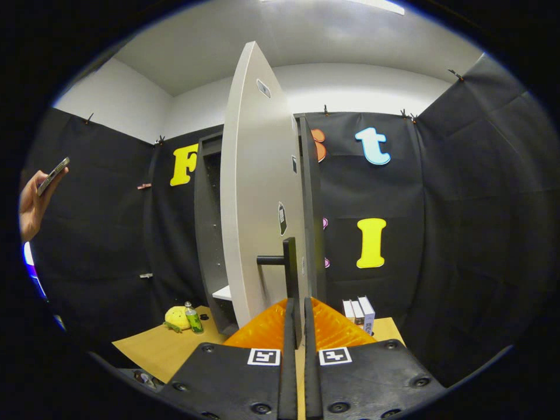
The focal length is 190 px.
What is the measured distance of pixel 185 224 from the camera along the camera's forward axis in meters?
1.051

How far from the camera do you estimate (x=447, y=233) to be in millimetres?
533

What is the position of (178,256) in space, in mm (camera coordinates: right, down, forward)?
(-632, 316, 1034)

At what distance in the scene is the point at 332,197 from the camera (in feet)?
2.564

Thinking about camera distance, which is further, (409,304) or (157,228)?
(157,228)

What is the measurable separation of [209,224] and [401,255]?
0.782 meters

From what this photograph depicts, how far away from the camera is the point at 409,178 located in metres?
0.691

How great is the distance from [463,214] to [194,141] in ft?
4.916

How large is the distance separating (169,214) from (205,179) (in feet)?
2.144

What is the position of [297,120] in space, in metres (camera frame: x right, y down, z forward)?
(0.038, -0.251, 0.418)

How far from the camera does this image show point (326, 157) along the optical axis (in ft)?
2.611

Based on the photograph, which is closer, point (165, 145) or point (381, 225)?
point (381, 225)

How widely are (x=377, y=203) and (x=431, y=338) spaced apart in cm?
78.1

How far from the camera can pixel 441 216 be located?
0.574m

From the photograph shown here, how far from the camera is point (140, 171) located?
1.093 meters

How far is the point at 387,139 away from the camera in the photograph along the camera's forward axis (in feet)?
2.384

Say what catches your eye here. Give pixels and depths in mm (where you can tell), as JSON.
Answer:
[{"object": "shoe cabinet", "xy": [207, 233], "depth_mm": 608}, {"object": "white shelf", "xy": [221, 292], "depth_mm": 576}, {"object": "black bar handle", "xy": [290, 262]}, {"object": "wooden table", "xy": [167, 349]}, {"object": "small green bottle", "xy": [192, 320], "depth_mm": 667}]

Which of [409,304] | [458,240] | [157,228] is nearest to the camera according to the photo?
[458,240]
